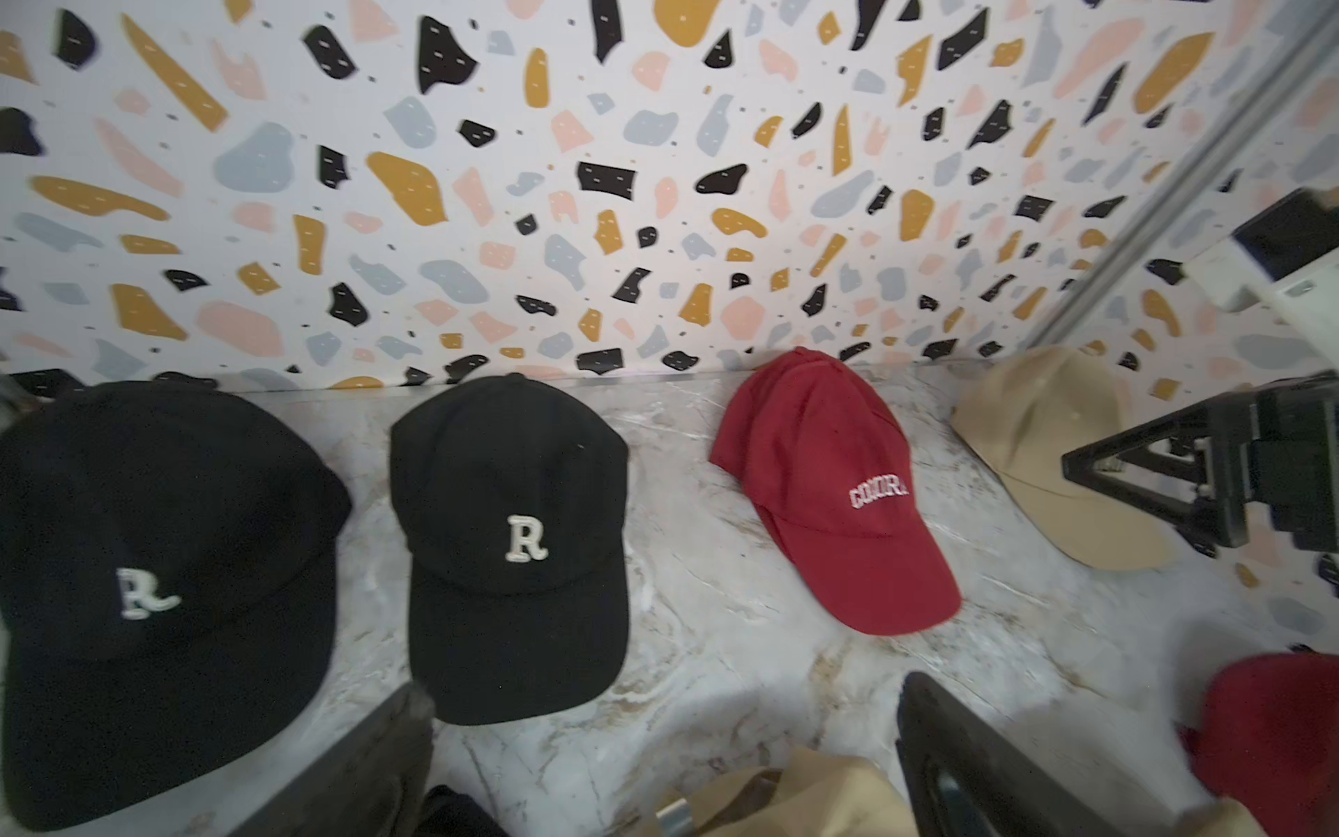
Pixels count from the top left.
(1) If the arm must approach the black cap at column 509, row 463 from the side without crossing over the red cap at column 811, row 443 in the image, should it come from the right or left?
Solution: Left
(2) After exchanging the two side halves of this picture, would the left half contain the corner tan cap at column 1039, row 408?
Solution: Yes
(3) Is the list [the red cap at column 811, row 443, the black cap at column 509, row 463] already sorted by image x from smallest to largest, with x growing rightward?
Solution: No
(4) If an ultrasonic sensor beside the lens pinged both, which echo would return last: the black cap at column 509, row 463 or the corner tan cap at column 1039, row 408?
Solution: The corner tan cap
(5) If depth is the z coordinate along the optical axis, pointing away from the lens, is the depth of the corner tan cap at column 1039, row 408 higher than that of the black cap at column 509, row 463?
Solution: Yes
